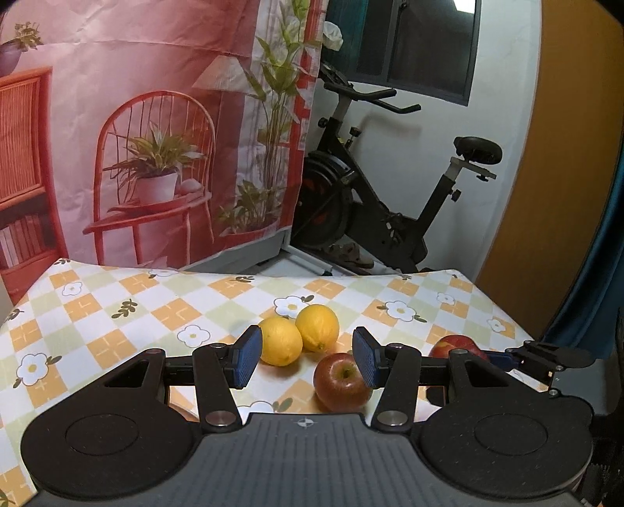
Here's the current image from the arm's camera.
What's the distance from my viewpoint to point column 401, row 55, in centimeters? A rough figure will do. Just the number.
129
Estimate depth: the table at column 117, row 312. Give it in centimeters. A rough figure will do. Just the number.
36
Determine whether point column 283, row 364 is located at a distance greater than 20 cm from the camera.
yep
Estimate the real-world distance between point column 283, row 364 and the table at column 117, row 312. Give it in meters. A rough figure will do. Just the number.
0.25
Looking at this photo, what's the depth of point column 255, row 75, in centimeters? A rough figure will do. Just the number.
86
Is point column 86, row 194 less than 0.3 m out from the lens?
nope
